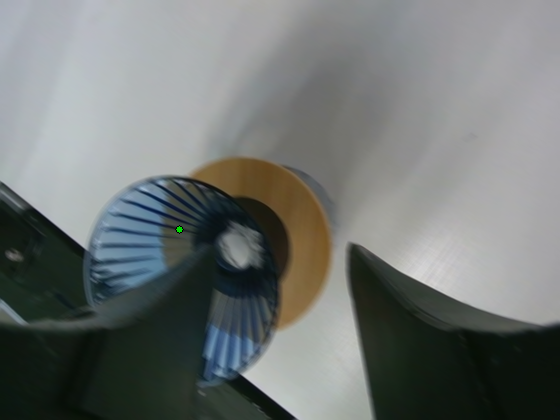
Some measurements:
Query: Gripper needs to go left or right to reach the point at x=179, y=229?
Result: left
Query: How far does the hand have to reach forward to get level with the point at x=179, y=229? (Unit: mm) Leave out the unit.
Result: 32
